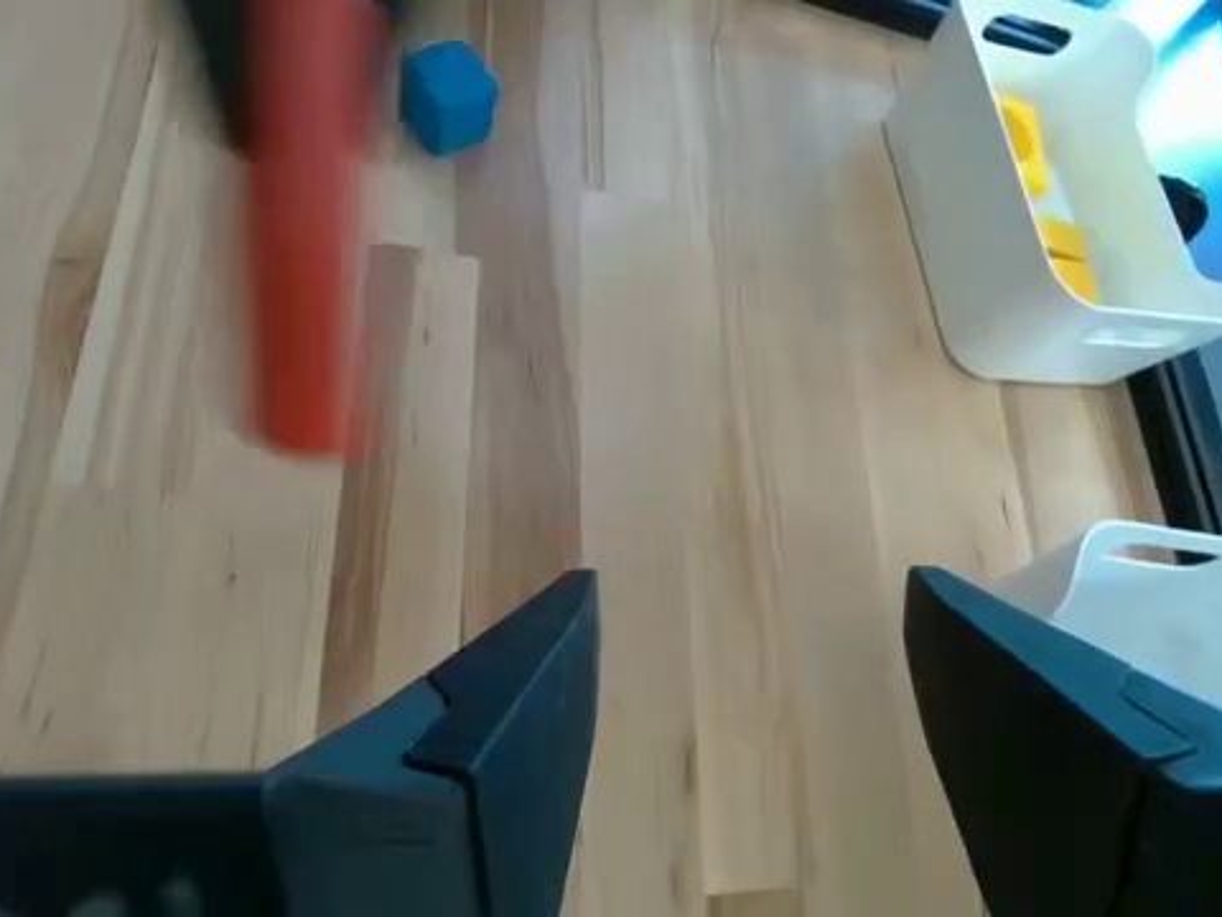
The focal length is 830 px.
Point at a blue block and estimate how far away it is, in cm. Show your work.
Pixel: (449, 85)
Edge pixels: (400, 98), (497, 98)
Size in the image = 497 - 400 = 97 px
Physical size ≈ 4.1 cm
Depth = focal length × physical size / size in the image = 830 × 4.1 / 97 = 35.1 cm
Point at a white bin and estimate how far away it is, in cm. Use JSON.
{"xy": [1027, 332], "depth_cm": 38.9}
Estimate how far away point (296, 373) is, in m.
0.14
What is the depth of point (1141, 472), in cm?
45.0
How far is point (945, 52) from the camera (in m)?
0.42
